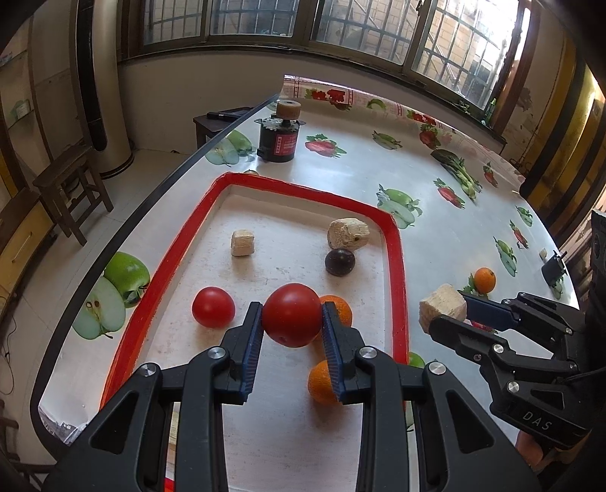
(1) Suppose two grippers wait at opposite side edges of the image. Which one, right or left, has the shorter reach to the red-rimmed tray located at 396,273?
Solution: right
(2) Which side of the frame, left or right, is free of the red-rimmed tray located at 396,273?
Solution: left
(3) A shout from the camera bounces off each object. Which of the dark plum or the red tomato located at 292,316 sends its echo back quicker?
Solution: the red tomato
(4) If the camera faces along -z, as in OpenGL, which would have the smaller z coordinate, the red tomato located at 292,316 or the dark plum?
Solution: the dark plum
